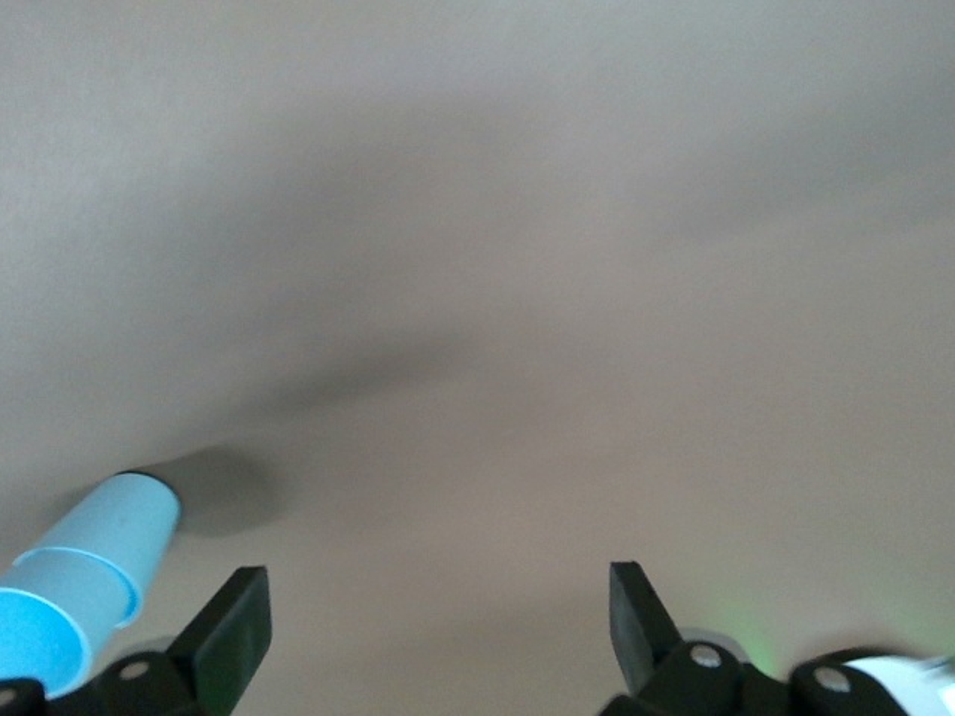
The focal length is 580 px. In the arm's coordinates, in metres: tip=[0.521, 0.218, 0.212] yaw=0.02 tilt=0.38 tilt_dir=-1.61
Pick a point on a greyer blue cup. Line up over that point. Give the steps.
Greyer blue cup: at (78, 585)
Going straight down, the gripper lands at: (466, 291)
Error right in the image ≈ -0.208 m
Error up in the image ≈ -0.122 m
Image right, in the arm's axes = (cos(yaw), sin(yaw)) = (cos(0.02), sin(0.02)) = (1.000, 0.020)
Image up, in the arm's axes = (-sin(yaw), cos(yaw)) = (-0.020, 1.000)
Move = error right * image right + error up * image up = -0.208 * (1.000, 0.020) + (-0.122) * (-0.020, 1.000) = (-0.206, -0.126) m
Target = tip + move = (0.521, 0.218) + (-0.206, -0.126) = (0.315, 0.092) m
Length of the move = sqrt((-0.206)^2 + (-0.126)^2) = 0.241 m
Lined up before the move (within 0.02 m)? 0.241 >= 0.02, so no
